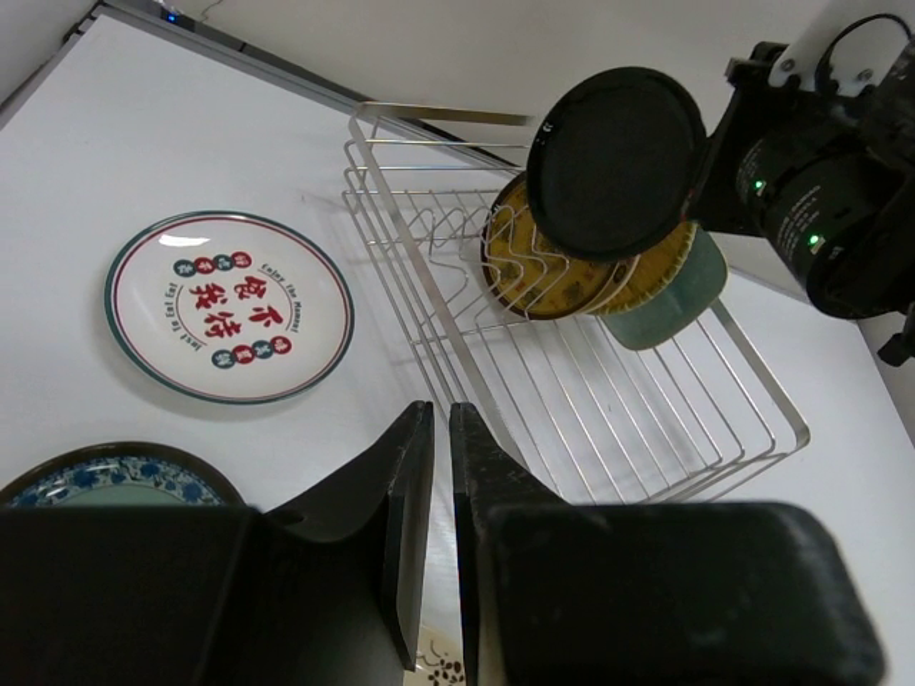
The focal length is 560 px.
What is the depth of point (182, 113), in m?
0.516
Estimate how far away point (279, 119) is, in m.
0.568
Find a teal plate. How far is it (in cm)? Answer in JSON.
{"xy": [112, 472], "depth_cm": 33.7}
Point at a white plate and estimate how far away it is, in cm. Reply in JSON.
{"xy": [226, 306], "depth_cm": 42.9}
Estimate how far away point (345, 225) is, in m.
0.533
